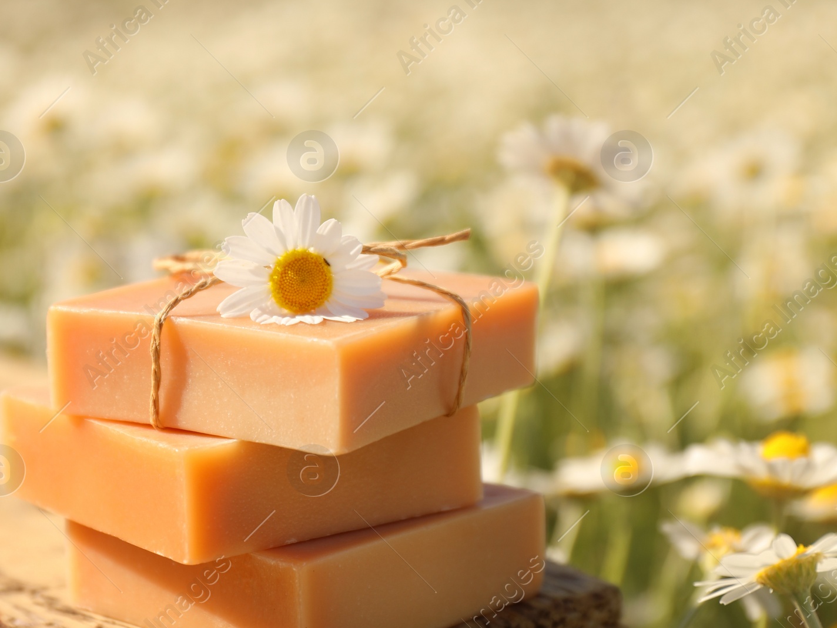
### distance camera the bottom soap bar at (324, 583)
Approx. 317 millimetres

